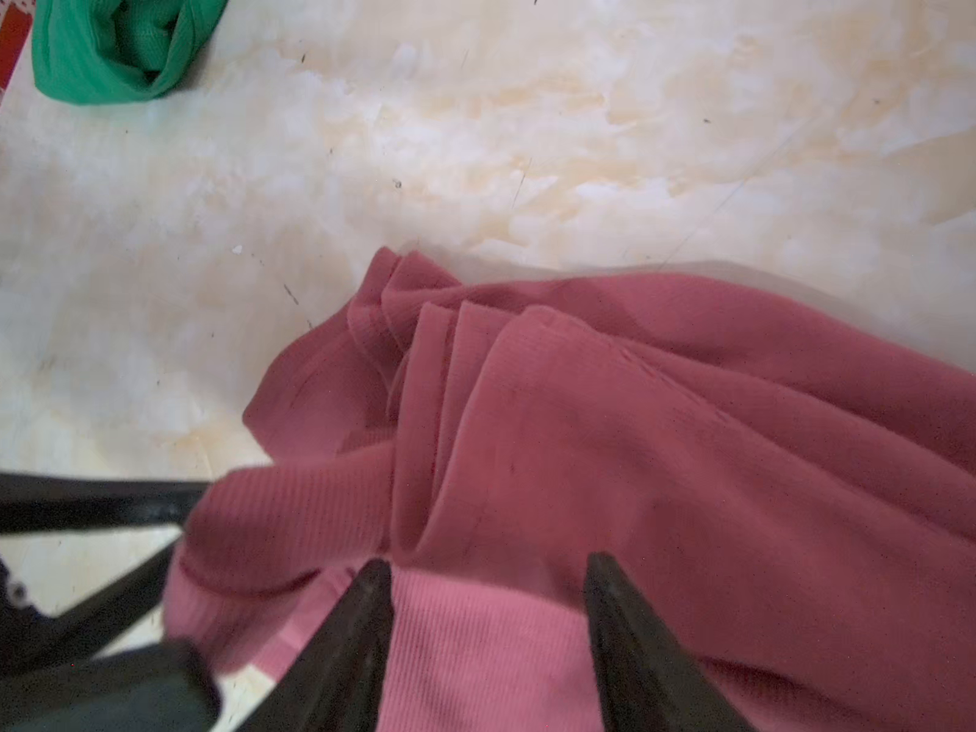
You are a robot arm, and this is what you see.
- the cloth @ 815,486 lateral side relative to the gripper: right
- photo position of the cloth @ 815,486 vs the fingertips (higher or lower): higher
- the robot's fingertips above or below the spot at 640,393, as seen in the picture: below
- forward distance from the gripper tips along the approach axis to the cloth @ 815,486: 1.4 centimeters
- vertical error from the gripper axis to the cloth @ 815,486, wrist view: up by 1.6 centimeters
